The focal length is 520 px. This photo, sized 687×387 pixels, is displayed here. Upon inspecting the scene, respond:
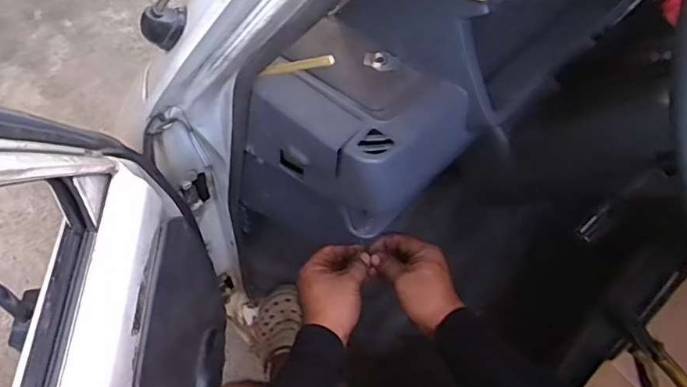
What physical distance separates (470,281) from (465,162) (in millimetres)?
413

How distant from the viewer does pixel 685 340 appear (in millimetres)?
803

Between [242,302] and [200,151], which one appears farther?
[242,302]

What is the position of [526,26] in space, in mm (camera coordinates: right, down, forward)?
(191, -175, 581)

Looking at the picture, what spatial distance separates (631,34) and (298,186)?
511 millimetres

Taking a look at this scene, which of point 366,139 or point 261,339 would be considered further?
point 261,339

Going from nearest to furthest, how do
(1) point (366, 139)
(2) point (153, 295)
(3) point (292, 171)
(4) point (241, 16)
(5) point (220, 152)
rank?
(4) point (241, 16) → (2) point (153, 295) → (1) point (366, 139) → (3) point (292, 171) → (5) point (220, 152)

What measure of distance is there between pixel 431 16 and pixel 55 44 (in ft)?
5.86

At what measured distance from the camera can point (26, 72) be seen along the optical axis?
1750mm

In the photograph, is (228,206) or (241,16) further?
(228,206)

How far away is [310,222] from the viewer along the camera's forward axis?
623 mm

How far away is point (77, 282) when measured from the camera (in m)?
0.36

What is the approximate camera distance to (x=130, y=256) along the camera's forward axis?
0.39 m

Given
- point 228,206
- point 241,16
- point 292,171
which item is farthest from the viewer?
point 228,206

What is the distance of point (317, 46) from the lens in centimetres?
52.1

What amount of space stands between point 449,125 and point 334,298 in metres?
0.23

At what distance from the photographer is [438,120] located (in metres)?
0.51

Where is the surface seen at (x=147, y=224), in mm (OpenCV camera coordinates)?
(-160, 25, 413)

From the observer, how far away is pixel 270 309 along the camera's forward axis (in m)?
1.08

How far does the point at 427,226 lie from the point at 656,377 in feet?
1.65

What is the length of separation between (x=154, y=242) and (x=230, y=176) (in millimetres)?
232

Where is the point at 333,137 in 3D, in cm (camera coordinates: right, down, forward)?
(-1.0, -4.9, 45.9)

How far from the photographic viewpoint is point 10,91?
1684 mm
